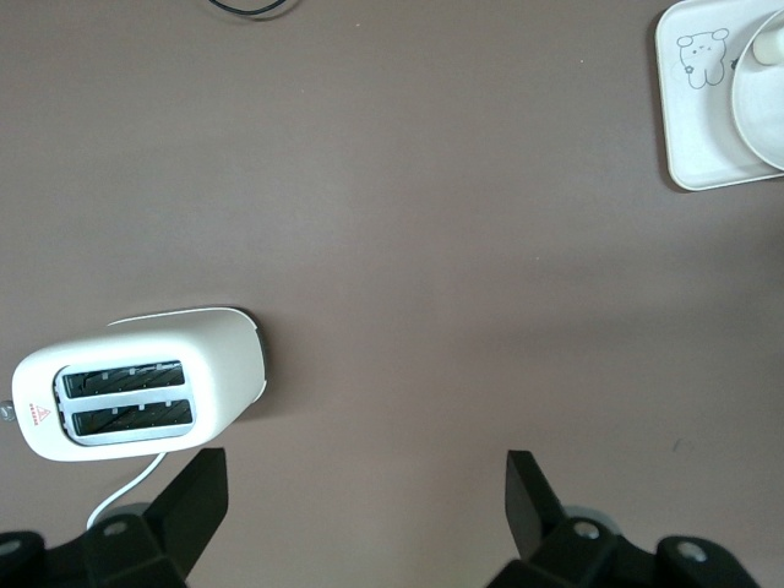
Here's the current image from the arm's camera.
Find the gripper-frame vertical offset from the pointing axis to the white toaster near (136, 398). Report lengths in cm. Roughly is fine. Down by 8 cm.
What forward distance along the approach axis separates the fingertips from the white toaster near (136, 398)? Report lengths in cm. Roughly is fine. 34 cm.
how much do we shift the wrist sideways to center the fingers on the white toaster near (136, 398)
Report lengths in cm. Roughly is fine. Left by 27 cm.
